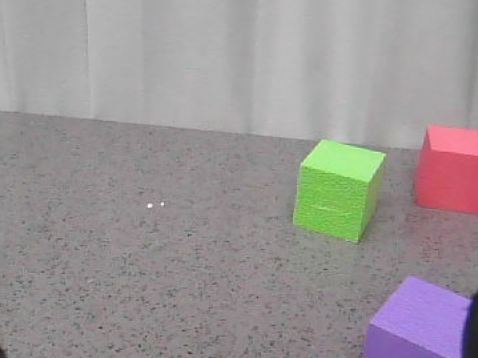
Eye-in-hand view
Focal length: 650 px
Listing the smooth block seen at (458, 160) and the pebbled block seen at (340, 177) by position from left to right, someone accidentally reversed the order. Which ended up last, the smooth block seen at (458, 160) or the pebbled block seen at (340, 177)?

The pebbled block.

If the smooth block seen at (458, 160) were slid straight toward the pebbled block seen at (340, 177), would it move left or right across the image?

Left.

